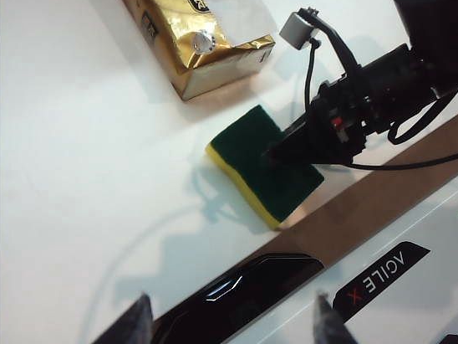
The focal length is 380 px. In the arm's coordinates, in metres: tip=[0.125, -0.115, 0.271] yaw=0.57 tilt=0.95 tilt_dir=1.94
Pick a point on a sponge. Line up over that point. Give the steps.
Sponge: pixel (262, 169)
Going straight down, the gripper lands at: (172, 318)
Gap right in the picture ≈ 0.067 m
Gap up in the picture ≈ 0.132 m
Picture right, in the arm's axes = (cos(yaw), sin(yaw)) = (cos(0.57), sin(0.57)) = (0.842, 0.540)
Picture up, in the arm's axes = (-sin(yaw), cos(yaw)) = (-0.540, 0.842)
Move = gap right × picture right + gap up × picture up = 0.067 × (0.842, 0.540) + 0.132 × (-0.540, 0.842) = (-0.015, 0.147) m
New position = tip + move = (0.125, -0.115) + (-0.015, 0.147) = (0.110, 0.032) m
Length of the move = √((-0.015)² + 0.147²) = 0.148 m
Lined up before the move (within 0.02 m)? 0.148 ≥ 0.02, so no
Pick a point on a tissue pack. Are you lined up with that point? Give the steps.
Tissue pack: pixel (196, 31)
Going straight down, the gripper lands at: (172, 318)
Gap right in the picture ≈ -0.012 m, ignoring height (the point only appears right of the landing spot because of the viewpoint)
Gap up in the picture ≈ 0.241 m
Picture right, in the arm's axes = (cos(yaw), sin(yaw)) = (cos(0.57), sin(0.57)) = (0.842, 0.540)
Picture up, in the arm's axes = (-sin(yaw), cos(yaw)) = (-0.540, 0.842)
Move = gap right × picture right + gap up × picture up = -0.012 × (0.842, 0.540) + 0.241 × (-0.540, 0.842) = (-0.140, 0.196) m
New position = tip + move = (0.125, -0.115) + (-0.140, 0.196) = (-0.015, 0.081) m
Length of the move = √((-0.140)² + 0.196²) = 0.241 m
Lined up (within 0.02 m)? 0.241 ≥ 0.02, so no
